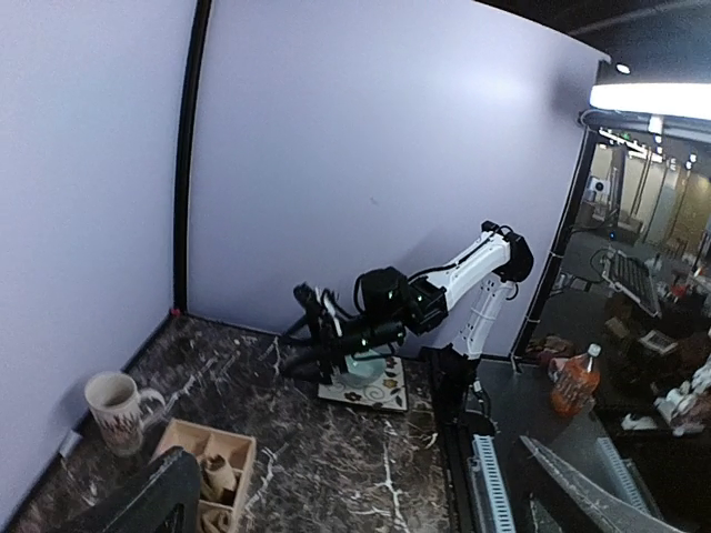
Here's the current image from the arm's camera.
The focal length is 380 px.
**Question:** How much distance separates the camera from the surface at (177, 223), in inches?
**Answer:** 38.0 inches

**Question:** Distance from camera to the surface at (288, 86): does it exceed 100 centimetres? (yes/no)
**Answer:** no

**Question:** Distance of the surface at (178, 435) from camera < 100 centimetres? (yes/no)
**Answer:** yes

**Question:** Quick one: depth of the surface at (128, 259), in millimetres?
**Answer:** 756 millimetres

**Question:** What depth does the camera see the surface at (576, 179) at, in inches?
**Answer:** 33.1 inches

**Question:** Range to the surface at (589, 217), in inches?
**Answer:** 33.8 inches

